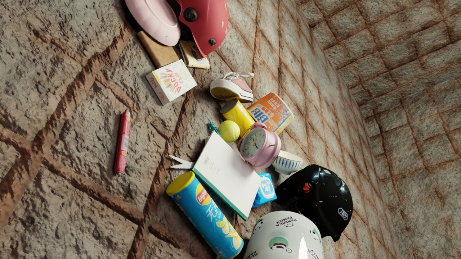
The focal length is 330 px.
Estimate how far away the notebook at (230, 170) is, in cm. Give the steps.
Edges: (213, 132), (246, 220)
Physical span across the line of sight ≈ 25.0 cm
Span in the image = sqrt((246 - 213)^2 + (220 - 132)^2) = 94 px
Distance = focal length * physical span / span in the image = 330 * 25.0 / 94 = 87.8 cm
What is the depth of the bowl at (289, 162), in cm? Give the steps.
Edges: (276, 157), (299, 169)
Physical span across the line of sight ≈ 9.3 cm
Span in the image = sqrt((299 - 276)^2 + (169 - 157)^2) = 26 px
Distance = focal length * physical span / span in the image = 330 * 9.3 / 26 = 118.0 cm
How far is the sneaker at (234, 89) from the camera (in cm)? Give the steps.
Edges: (209, 89), (251, 89)
Physical span across the line of sight ≈ 13.4 cm
Span in the image = 251 - 209 = 42 px
Distance = focal length * physical span / span in the image = 330 * 13.4 / 42 = 105.3 cm
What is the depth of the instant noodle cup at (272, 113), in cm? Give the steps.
Edges: (258, 100), (285, 127)
Physical span across the line of sight ≈ 13.1 cm
Span in the image = sqrt((285 - 258)^2 + (127 - 100)^2) = 38 px
Distance = focal length * physical span / span in the image = 330 * 13.1 / 38 = 113.8 cm
